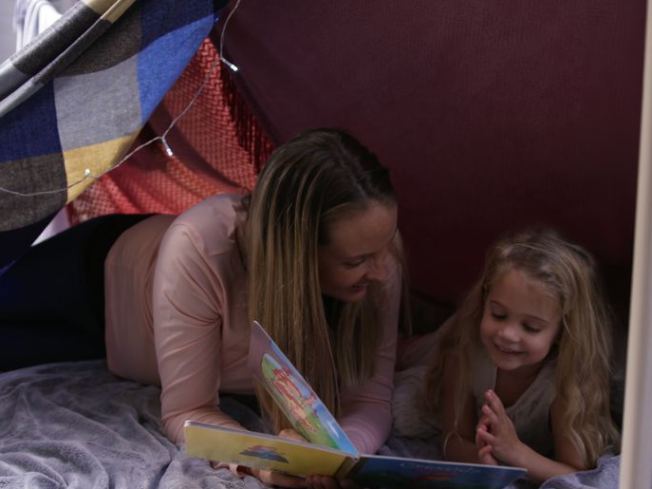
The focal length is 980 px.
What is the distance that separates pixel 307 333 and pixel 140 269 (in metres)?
0.36

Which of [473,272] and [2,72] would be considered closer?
[2,72]

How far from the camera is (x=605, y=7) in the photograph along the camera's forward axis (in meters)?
1.33

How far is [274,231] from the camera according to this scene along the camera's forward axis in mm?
1142

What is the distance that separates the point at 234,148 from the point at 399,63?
1.26 ft

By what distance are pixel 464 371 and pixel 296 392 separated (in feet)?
1.24

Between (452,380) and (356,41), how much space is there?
546 mm

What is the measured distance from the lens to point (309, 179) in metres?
1.12

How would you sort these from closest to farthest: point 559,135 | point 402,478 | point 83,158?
1. point 402,478
2. point 83,158
3. point 559,135

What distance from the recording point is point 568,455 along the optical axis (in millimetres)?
1221

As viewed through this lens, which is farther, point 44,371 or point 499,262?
point 44,371

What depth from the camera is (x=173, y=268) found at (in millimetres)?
1233

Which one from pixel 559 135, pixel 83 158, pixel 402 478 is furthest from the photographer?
pixel 559 135

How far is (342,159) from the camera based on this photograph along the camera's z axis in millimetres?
1138

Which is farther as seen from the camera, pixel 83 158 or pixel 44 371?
pixel 44 371

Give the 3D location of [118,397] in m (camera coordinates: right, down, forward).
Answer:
(-0.30, 0.22, 1.44)

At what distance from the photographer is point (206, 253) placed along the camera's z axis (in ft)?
4.06

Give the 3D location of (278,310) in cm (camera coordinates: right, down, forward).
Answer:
(-6, 8, 117)

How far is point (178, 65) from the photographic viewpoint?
1.27 meters

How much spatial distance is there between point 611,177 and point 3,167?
91cm

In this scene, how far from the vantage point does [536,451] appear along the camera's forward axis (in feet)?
4.28

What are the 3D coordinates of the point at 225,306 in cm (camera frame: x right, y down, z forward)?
(-13, 8, 126)

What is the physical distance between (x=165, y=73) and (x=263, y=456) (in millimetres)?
520
